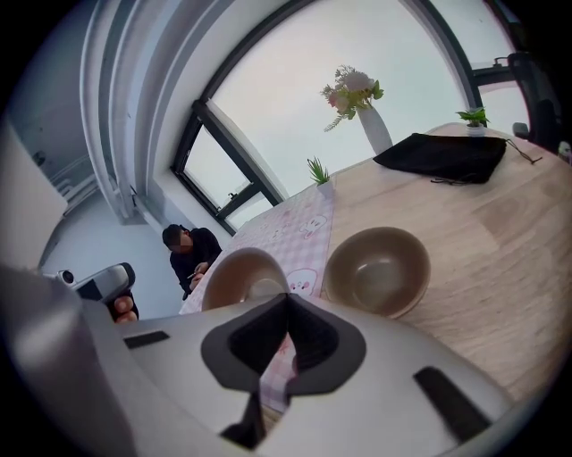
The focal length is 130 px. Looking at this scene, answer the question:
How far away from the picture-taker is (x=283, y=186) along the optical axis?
1185mm

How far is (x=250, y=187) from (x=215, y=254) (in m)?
0.73

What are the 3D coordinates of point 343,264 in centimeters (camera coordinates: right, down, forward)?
(7.7, 5.3, 17.8)

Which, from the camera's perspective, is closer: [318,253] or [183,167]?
[318,253]

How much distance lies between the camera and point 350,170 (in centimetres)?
50.3

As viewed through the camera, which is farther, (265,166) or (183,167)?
(183,167)

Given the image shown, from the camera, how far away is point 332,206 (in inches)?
15.14

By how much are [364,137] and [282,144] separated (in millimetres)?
575

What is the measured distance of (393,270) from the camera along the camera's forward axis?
0.14 metres

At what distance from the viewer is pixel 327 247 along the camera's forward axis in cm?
27.6

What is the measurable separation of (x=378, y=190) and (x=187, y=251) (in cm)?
136.9

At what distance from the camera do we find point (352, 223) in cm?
28.1

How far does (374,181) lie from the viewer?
13.44 inches

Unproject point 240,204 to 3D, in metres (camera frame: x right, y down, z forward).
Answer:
(-0.525, -0.244, 1.420)

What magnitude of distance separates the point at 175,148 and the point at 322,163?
5.026 feet

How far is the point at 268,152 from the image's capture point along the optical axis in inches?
39.37

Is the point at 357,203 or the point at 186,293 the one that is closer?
the point at 357,203

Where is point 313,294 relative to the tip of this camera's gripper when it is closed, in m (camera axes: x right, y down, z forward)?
(0.048, 0.061, 0.106)

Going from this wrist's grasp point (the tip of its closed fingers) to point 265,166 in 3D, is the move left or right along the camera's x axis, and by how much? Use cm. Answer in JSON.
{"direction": "left", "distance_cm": 18.9}

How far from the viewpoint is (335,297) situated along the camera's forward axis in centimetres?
14.5

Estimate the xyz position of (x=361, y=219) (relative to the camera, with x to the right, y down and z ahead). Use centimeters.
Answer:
(15.7, -1.7, 27.1)

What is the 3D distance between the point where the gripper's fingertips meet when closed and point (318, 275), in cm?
14.8

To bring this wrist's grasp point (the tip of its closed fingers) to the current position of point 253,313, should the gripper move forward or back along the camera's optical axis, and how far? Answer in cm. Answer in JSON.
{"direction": "back", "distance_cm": 3.2}

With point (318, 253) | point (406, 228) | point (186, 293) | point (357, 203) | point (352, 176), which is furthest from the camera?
point (186, 293)

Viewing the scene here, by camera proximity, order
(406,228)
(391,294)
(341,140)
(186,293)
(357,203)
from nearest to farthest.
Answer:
1. (391,294)
2. (406,228)
3. (357,203)
4. (341,140)
5. (186,293)

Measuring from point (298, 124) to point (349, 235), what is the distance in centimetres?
89.8

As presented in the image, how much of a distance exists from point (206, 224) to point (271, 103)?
147.5cm
